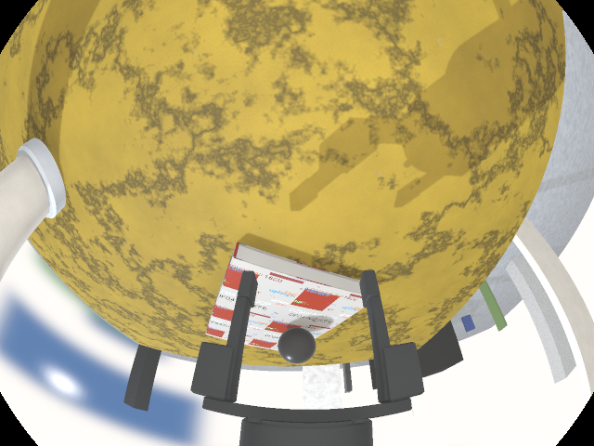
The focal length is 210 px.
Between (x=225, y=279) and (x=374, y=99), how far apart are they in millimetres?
163

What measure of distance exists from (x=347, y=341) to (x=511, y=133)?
1.148 feet

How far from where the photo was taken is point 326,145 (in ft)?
0.361

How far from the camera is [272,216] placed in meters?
0.141

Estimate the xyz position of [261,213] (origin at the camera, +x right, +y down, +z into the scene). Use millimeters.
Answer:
(-24, -6, 140)

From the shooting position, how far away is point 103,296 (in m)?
0.261

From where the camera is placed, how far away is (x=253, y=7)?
0.202ft

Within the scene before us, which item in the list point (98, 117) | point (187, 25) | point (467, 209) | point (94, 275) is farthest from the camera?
point (94, 275)

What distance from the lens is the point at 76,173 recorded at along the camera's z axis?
0.110m

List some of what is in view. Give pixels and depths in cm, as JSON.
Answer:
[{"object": "book", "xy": [283, 297], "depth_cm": 17.9}, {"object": "ball", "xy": [296, 346], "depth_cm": 19.2}]

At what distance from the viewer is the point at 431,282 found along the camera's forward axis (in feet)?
0.655

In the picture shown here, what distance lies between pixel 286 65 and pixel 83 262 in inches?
13.99

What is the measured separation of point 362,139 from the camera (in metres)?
0.107

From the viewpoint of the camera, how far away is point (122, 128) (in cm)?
9.5

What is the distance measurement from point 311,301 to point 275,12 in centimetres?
20.8

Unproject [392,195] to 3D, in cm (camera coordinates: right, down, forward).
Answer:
(6.3, -1.8, 13.0)

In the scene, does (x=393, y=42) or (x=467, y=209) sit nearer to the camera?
(x=393, y=42)

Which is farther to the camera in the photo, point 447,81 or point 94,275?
point 94,275
